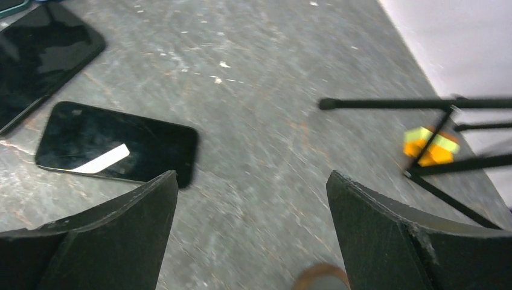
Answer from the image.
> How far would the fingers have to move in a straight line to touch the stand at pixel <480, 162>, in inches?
about 12.3 inches
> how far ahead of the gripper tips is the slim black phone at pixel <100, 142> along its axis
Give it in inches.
about 3.4 inches
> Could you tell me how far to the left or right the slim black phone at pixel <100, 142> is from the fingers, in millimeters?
155 millimeters left
